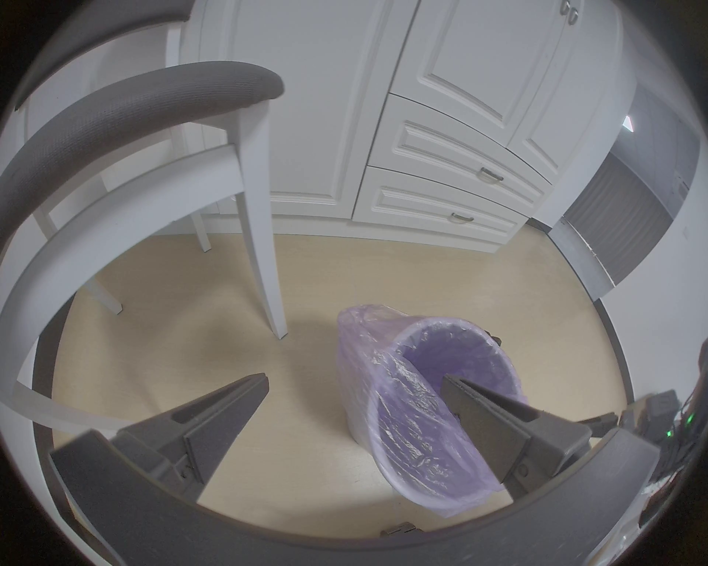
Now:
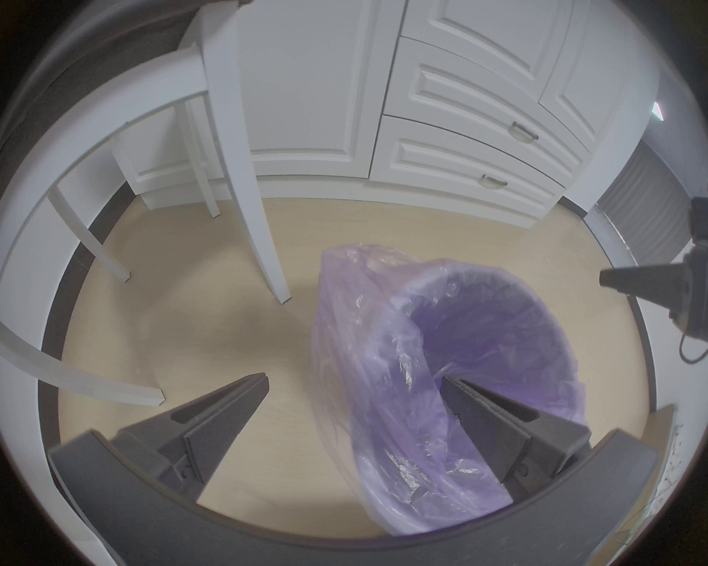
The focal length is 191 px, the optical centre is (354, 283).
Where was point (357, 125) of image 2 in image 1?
[344, 174]
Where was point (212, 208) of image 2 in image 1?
[204, 242]
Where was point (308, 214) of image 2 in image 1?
[297, 251]
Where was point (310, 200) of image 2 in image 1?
[297, 236]
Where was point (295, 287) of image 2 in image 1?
[291, 323]
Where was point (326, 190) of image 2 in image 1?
[312, 228]
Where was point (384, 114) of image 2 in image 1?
[368, 165]
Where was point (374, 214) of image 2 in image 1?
[355, 251]
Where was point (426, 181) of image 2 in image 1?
[402, 221]
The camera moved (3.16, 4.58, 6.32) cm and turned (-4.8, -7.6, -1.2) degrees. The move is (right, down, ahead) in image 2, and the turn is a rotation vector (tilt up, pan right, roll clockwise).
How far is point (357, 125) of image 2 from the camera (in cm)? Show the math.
Same point in image 1: (344, 174)
Lens distortion: too large to triangulate
Estimated depth: about 36.4 cm
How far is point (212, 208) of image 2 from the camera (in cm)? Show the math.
Same point in image 1: (204, 242)
Lens distortion: too large to triangulate
Estimated depth: about 44.7 cm
